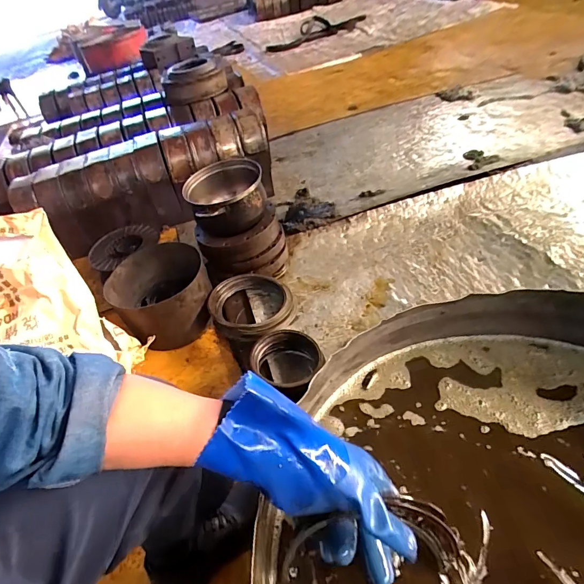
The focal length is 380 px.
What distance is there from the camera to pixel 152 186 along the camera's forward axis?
1.27 metres

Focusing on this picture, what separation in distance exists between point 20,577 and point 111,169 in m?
1.21

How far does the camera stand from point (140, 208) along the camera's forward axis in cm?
128.3

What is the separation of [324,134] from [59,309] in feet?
4.72

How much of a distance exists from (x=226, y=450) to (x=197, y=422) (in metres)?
0.04

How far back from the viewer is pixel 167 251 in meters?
1.04

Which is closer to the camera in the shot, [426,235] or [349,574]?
[349,574]

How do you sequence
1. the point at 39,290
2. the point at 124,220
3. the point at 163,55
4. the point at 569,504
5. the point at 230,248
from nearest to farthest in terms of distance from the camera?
the point at 569,504
the point at 39,290
the point at 230,248
the point at 124,220
the point at 163,55

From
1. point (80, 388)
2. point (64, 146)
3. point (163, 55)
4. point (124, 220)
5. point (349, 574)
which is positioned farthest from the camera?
point (163, 55)

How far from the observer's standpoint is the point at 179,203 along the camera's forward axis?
1.30 metres

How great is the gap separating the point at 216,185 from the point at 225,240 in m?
0.20

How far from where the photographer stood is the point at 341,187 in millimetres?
1443

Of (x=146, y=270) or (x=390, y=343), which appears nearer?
(x=390, y=343)

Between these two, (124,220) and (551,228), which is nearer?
(551,228)

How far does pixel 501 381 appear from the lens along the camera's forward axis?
52.1cm

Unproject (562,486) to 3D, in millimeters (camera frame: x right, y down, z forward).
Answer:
(283, 206, 430)

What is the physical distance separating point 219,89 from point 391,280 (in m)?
1.12

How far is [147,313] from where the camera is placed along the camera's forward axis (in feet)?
2.86

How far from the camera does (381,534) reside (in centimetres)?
31.9

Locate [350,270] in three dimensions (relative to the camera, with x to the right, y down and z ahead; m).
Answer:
(0.160, -0.060, 1.103)

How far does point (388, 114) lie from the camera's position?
6.571 ft

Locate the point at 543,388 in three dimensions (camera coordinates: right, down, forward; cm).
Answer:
(31.1, 12.1, 51.0)

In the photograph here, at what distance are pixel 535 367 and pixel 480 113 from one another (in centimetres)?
169.6
